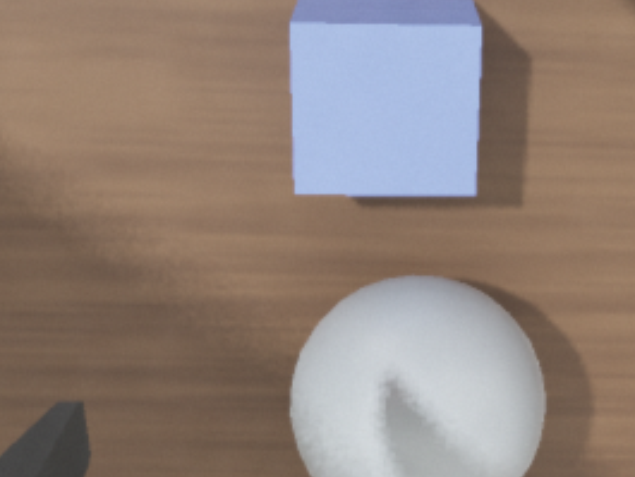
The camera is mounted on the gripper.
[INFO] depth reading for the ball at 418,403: 22 centimetres
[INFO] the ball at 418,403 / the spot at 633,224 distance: 8 centimetres
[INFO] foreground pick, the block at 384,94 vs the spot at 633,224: the block at 384,94
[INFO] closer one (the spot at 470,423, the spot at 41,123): the spot at 470,423
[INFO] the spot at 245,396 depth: 29 centimetres
